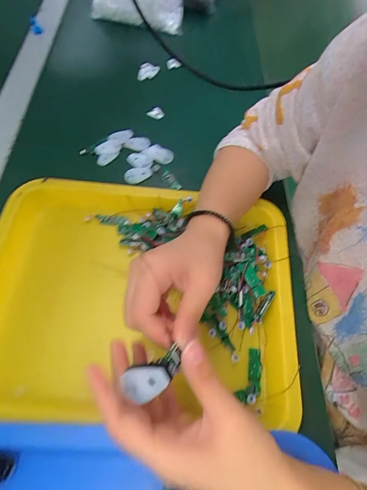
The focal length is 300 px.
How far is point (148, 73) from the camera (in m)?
0.510
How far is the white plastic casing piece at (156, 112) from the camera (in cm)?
47.6
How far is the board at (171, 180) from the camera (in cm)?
41.6
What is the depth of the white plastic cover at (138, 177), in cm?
41.7
